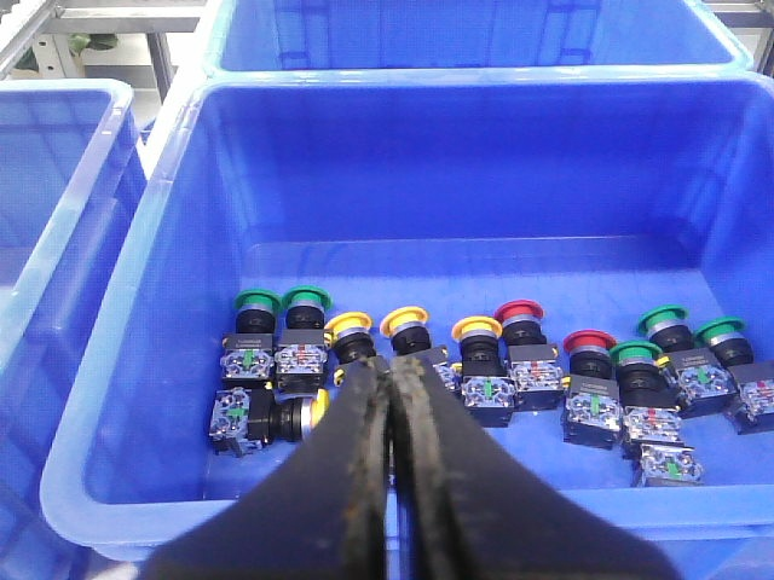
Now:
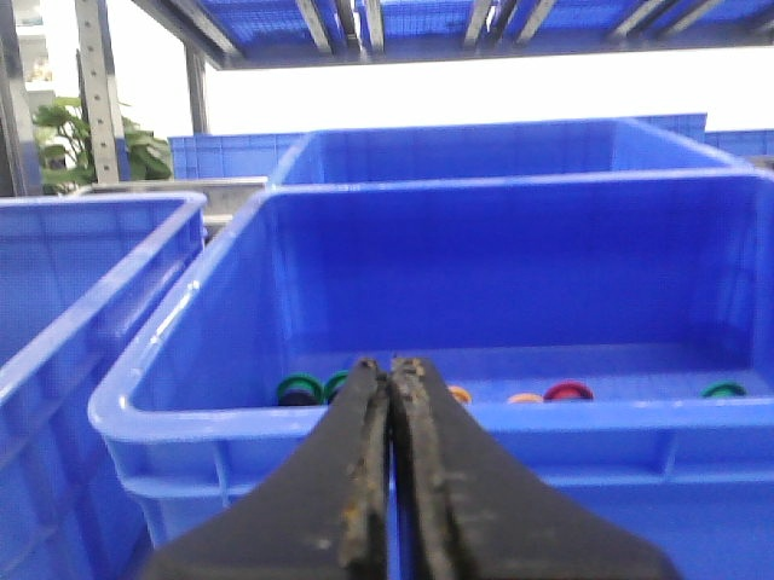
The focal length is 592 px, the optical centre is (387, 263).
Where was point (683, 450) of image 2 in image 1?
hidden
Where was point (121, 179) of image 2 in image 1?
out of view
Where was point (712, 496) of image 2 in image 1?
hidden
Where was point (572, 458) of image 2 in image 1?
hidden
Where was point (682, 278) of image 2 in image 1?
[652, 178]
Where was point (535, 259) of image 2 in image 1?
[504, 159]
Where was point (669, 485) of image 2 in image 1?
hidden
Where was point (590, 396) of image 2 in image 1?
[542, 314]
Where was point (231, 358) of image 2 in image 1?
[185, 315]
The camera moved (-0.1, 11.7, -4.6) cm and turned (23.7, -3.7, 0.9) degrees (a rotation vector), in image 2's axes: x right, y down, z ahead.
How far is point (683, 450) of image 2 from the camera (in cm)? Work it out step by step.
Match in image 1: hidden, so can't triangulate
Depth by eye ≈ 21.7 cm
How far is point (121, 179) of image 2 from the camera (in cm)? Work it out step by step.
Match in image 1: out of view, so can't triangulate
Depth by eye ≈ 135.1 cm
